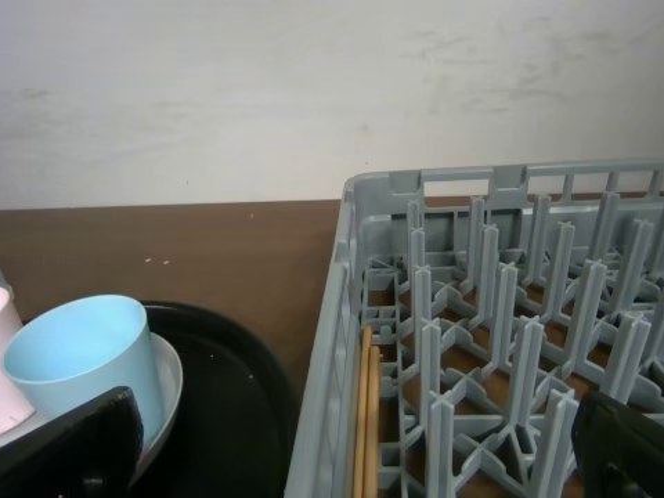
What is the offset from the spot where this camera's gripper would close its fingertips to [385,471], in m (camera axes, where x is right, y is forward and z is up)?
(0.026, 0.149, -0.087)

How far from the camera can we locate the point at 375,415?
10.77 inches

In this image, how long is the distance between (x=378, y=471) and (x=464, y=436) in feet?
0.172

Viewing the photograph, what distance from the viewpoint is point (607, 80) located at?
515 millimetres

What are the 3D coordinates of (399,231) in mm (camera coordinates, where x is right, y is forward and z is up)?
(67, 442, 17)

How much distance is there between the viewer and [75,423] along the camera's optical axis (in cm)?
7.7

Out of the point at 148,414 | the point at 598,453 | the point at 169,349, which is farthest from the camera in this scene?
the point at 169,349

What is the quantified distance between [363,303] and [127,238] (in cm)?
36.0

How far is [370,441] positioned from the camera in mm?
258

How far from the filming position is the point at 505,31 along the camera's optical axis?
0.505 m

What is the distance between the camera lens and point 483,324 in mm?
350

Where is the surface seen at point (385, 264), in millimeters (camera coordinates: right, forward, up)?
(53, 441, -16)

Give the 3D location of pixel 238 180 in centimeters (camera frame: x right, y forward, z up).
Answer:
(-13.3, 64.9, 9.8)

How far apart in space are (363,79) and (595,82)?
0.278 m

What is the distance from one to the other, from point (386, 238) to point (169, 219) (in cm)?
33.9

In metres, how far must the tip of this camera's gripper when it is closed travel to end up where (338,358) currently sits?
0.143

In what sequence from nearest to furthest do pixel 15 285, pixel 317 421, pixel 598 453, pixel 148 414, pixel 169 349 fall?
pixel 598 453
pixel 317 421
pixel 148 414
pixel 169 349
pixel 15 285

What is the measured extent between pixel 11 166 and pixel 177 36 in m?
0.347

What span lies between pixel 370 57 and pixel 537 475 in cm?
47.7

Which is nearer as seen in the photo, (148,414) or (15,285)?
(148,414)

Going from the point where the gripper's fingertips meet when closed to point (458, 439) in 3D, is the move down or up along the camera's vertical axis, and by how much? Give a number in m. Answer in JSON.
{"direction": "down", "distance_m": 0.075}

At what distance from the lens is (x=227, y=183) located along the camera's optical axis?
65.3 centimetres

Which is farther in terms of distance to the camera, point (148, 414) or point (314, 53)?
point (314, 53)

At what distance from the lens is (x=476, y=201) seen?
1.289 ft

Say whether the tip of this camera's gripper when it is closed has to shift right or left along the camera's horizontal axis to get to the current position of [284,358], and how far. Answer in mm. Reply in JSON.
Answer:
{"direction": "left", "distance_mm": 42}

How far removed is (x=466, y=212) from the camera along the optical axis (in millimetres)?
439

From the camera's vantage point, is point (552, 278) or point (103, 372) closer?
point (103, 372)
